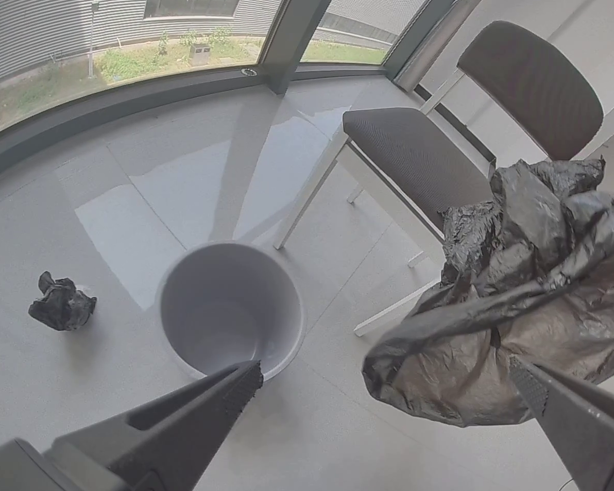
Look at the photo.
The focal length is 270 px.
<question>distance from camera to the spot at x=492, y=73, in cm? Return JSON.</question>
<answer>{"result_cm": 45.0}</answer>
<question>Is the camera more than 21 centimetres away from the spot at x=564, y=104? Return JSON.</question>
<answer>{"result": true}</answer>
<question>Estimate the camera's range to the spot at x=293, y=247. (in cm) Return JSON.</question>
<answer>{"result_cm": 77.6}</answer>
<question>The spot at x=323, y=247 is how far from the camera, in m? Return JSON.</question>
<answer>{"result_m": 0.817}</answer>
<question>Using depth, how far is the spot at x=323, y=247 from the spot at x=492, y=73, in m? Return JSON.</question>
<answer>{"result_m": 0.662}</answer>
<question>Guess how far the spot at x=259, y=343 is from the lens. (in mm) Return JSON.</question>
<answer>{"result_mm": 563}</answer>
